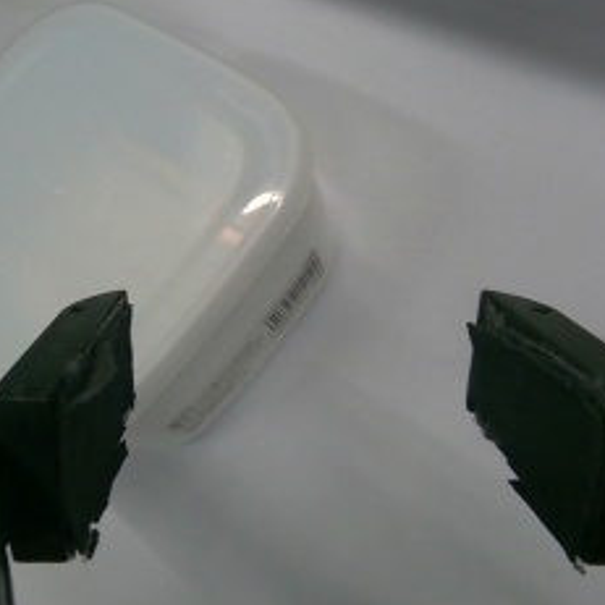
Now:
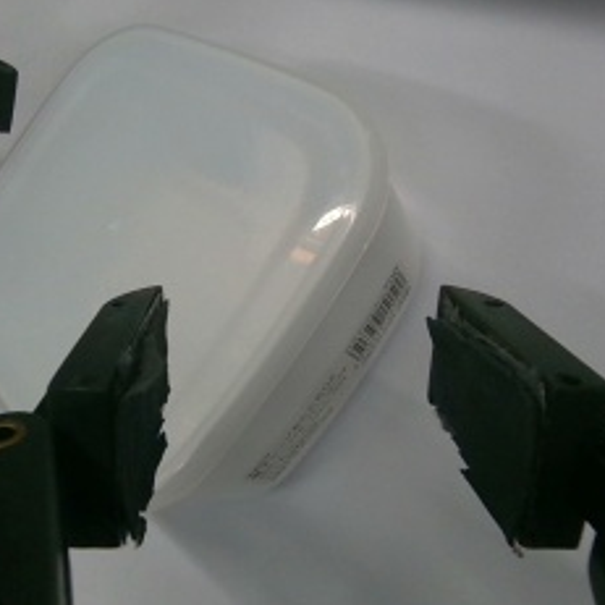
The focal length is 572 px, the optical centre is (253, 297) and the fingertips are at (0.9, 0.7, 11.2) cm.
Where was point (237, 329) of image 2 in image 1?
[169, 295]
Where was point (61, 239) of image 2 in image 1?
[4, 199]
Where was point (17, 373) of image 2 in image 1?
out of view
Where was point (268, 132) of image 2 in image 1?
[208, 118]
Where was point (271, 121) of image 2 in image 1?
[212, 110]
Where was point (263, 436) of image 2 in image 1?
[184, 393]
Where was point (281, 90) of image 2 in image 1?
[224, 82]
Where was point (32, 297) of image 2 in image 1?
out of view
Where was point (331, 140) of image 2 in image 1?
[265, 134]
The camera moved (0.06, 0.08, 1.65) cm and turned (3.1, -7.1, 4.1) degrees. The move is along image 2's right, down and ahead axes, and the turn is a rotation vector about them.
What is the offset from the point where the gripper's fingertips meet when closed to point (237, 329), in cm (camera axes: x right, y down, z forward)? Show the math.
In image 1: (169, 295)
Lens distortion: small
With the camera's turn undone = (169, 295) rotated by (-3.1, 7.1, -4.1) degrees = (242, 329)
Shift in x = 242 - 237 = 5 px, too small to triangulate
Estimated depth: about 12.4 cm
Right of the camera = (x - centre x) * depth / focal length = (237 - 253) * 12.4 / 572 = -0.3 cm
Down from the camera = (y - centre y) * depth / focal length = (329 - 297) * 12.4 / 572 = 0.7 cm
From the fingertips = (right, down, depth) - fingertips = (-0.3, 0.7, 12.4) - (0.9, 0.7, 11.2) = (-1.2, 0.0, 1.2) cm
Between the fingers? maybe
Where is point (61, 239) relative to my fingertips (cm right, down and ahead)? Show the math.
In image 1: (4, 199)
Lens distortion: small
With the camera's turn undone = (4, 199) rotated by (-3.1, 7.1, -4.1) degrees = (81, 249)
Shift in x = 81 - 61 = 20 px
Pixels from centre = 81 - 253 = -172 px
Depth = (focal length * move right - pixels from centre * move ahead) / shift = (572 * 0.06 - (-172) * 1.65) / 20 = (34.32 - (-283.8)) / 20 = 318.12 / 20 = 15.9 cm
Right of the camera = (x - centre x) * depth / focal length = (61 - 253) * 15.9 / 572 = -5.3 cm
Down from the camera = (y - centre y) * depth / focal length = (239 - 297) * 15.9 / 572 = -1.6 cm
From the fingertips = (right, down, depth) - fingertips = (-5.3, -1.6, 15.9) - (0.9, 0.7, 11.2) = (-6.2, -2.3, 4.7) cm
Between the fingers? no
